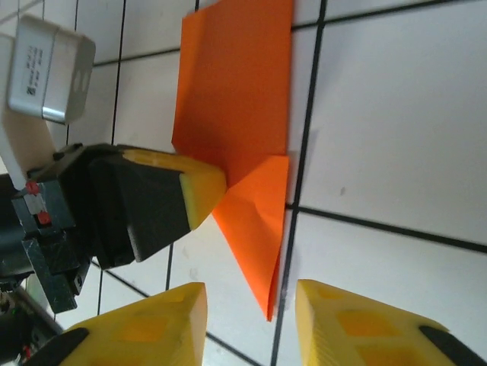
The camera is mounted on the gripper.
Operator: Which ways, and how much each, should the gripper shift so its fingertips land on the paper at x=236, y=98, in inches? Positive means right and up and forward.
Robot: [-0.3, 1.4, 5.1]
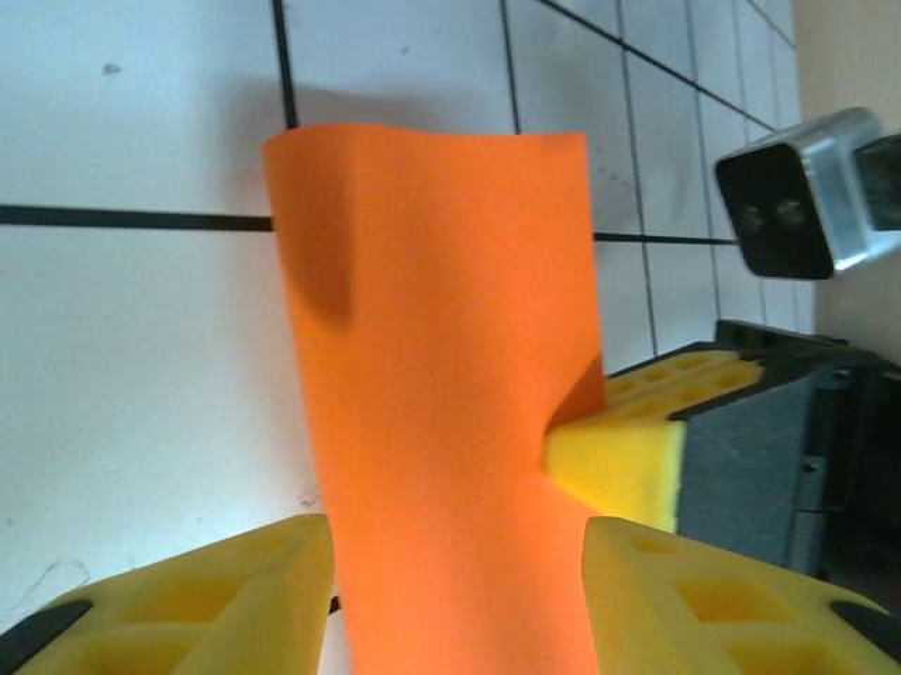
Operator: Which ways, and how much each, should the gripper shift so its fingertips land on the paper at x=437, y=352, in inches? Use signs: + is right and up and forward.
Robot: [-0.2, 0.3, 2.2]
